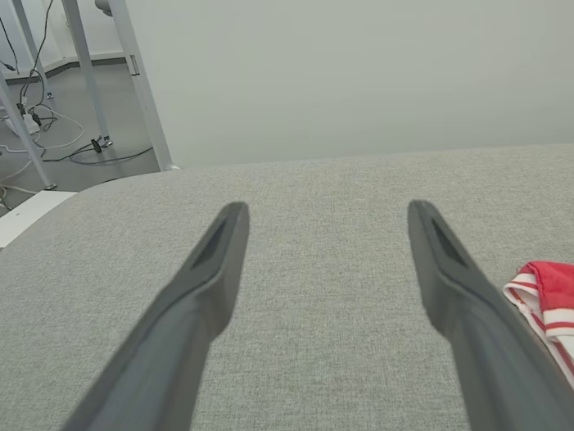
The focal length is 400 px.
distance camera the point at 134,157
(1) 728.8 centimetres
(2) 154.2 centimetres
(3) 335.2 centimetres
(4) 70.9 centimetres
2
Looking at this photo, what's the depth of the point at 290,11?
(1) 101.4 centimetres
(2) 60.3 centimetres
2
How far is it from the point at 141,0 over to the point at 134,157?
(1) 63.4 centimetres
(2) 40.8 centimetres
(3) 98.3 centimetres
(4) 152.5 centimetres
3
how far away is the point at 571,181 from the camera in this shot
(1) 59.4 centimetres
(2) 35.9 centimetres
2
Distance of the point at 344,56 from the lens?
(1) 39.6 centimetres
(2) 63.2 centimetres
2
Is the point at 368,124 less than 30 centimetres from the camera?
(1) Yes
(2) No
2
